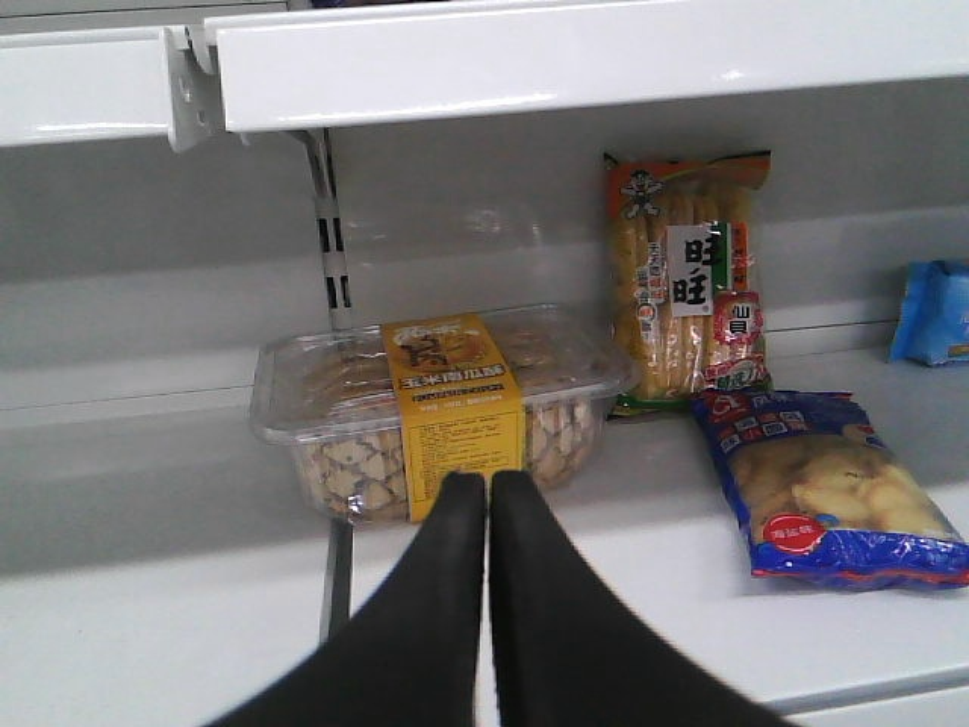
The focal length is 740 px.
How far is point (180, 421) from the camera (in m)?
0.64
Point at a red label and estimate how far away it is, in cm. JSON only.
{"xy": [795, 533], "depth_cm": 40.1}
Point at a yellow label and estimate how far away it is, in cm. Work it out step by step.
Position in the image: (459, 397)
Endpoints: (402, 422), (521, 404)
Span in the image = √((521 - 402)² + (422 - 404)²) = 120 px
Physical span ≈ 7.1 cm
Depth = focal length · physical span / span in the image = 740 · 7.1 / 120 = 43.8 cm
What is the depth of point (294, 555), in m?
0.47
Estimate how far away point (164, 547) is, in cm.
48.3
